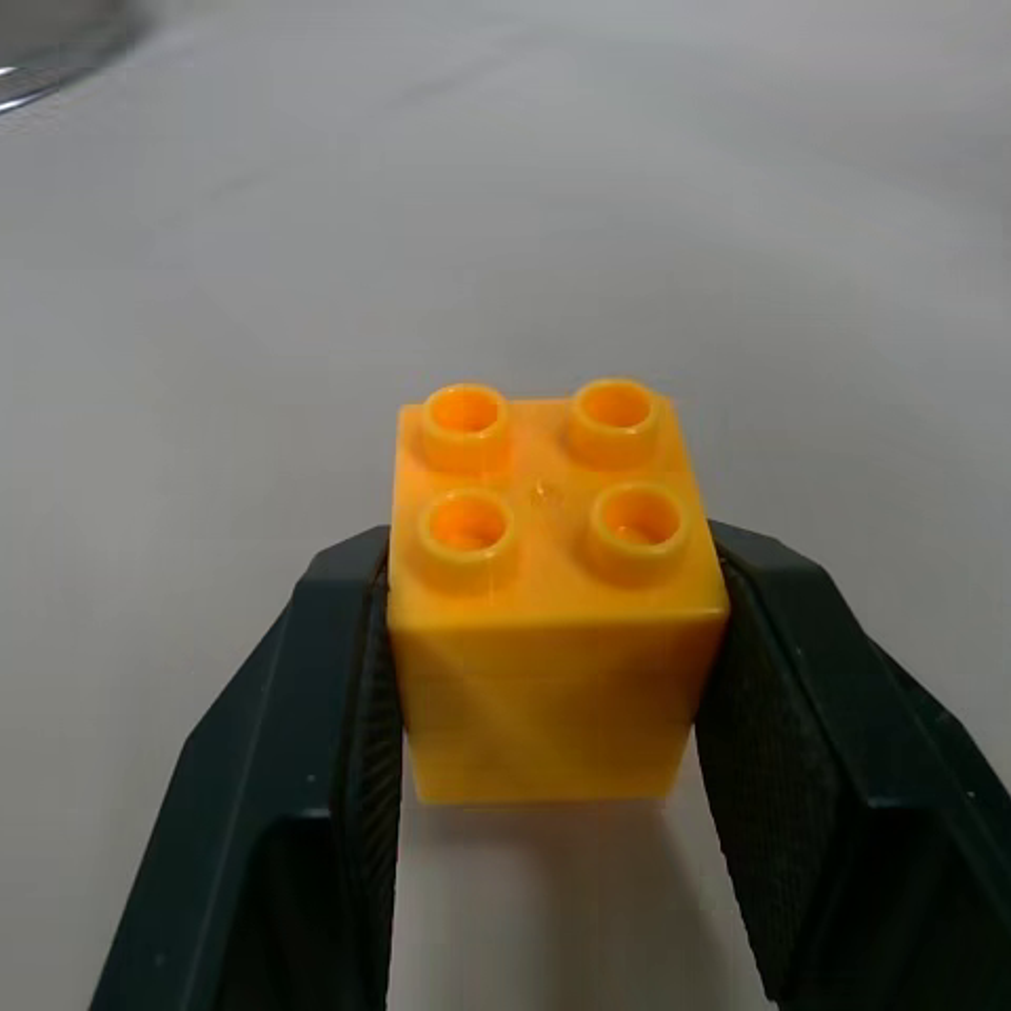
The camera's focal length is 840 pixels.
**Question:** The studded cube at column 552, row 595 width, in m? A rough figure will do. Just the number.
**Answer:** 0.03

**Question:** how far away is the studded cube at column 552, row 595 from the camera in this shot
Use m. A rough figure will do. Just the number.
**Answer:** 0.08

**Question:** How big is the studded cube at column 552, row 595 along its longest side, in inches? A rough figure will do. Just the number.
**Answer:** 2

